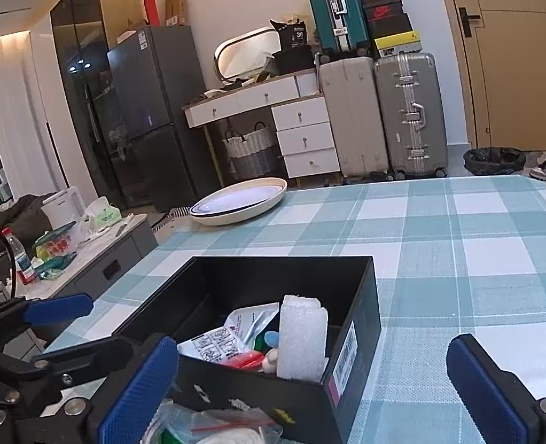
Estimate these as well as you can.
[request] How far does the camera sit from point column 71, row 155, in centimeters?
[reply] I'd say 285.3cm.
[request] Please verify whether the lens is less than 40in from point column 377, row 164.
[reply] no
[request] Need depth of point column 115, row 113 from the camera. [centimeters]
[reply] Looks like 247.6cm.
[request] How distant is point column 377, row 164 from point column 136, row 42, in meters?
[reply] Somewhere around 1.932m.
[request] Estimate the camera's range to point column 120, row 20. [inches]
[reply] Approximately 86.0in.
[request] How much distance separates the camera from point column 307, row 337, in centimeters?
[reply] It's 14.6cm away.
